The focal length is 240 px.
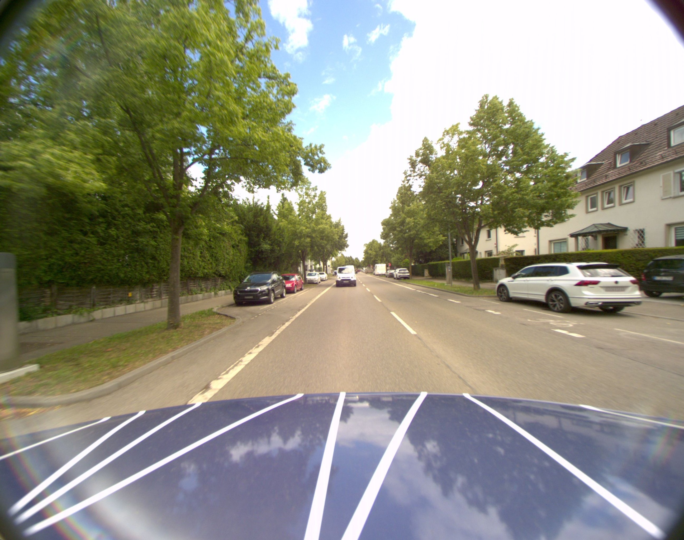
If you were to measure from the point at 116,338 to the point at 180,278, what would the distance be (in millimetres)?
5500

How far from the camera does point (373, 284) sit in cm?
2599

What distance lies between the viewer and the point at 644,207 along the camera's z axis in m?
14.2

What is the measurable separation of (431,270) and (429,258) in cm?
989

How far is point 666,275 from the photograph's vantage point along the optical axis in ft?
27.7

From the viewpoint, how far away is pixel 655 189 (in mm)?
13700

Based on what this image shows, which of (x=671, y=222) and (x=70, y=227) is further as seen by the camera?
(x=671, y=222)

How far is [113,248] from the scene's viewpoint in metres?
7.94

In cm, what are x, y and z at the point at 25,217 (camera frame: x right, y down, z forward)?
(-763, -131, 576)

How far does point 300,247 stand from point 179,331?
16308 mm

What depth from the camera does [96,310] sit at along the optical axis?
7.95 m

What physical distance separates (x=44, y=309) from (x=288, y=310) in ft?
22.9

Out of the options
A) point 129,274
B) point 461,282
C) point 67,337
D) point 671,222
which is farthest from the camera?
point 461,282

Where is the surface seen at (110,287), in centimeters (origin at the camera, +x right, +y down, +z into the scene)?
(-803, 50, 829)

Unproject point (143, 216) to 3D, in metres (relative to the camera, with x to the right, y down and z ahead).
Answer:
(-8.00, -2.24, 9.60)

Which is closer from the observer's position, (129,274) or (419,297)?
(129,274)

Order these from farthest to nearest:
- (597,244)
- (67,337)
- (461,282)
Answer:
(461,282)
(597,244)
(67,337)

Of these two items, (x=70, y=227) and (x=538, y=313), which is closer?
(x=70, y=227)

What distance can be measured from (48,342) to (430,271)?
33.0 m

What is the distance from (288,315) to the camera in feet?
30.3

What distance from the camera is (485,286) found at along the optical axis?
1787 cm

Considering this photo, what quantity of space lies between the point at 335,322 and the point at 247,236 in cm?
1268

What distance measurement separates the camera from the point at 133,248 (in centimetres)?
863
